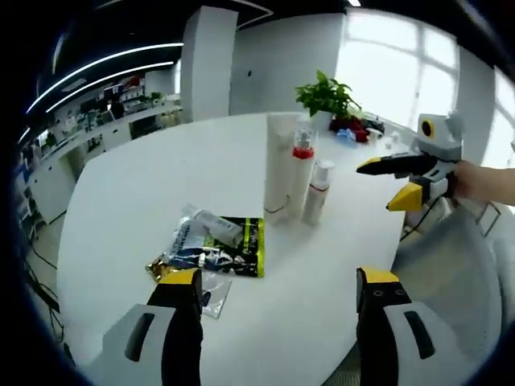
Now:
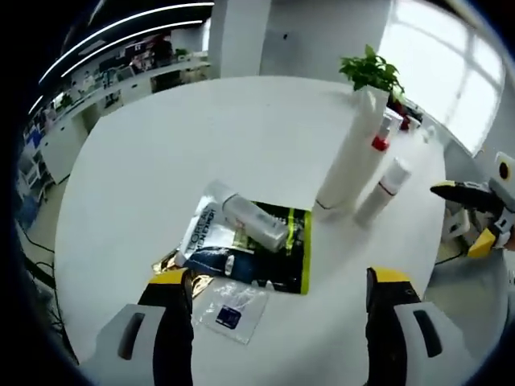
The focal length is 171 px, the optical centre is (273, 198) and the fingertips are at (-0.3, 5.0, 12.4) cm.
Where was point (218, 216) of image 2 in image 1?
[193, 228]
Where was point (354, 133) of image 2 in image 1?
[271, 149]
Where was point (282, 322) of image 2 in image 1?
[244, 299]
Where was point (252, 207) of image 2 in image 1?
[215, 216]
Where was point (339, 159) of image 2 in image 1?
[268, 171]
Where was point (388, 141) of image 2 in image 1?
[312, 150]
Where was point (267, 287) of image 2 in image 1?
[230, 273]
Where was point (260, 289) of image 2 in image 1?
[225, 275]
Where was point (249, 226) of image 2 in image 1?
[212, 229]
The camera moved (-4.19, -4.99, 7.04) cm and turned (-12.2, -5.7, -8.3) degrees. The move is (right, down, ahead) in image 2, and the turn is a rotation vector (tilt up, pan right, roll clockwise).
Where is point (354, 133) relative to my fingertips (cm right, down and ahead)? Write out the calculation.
In image 1: (271, 149)
Lens distortion: too large to triangulate
Estimated depth ≈ 13.0 cm
Right of the camera ≈ 7.1 cm
Down from the camera ≈ -5.7 cm
Offset = (right, down, depth) - fingertips = (7.1, -5.7, 13.0) - (-0.3, 5.0, 12.4) = (7.4, -10.7, 0.6) cm
Between the fingers? no
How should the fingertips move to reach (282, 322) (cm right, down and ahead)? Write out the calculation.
In image 1: (244, 299)
Lens distortion: too large to triangulate
Estimated depth ≈ 14.8 cm
Right of the camera ≈ 0.9 cm
Down from the camera ≈ 13.3 cm
Offset = (right, down, depth) - fingertips = (0.9, 13.3, 14.8) - (-0.3, 5.0, 12.4) = (1.2, 8.3, 2.4) cm
Between the fingers? no
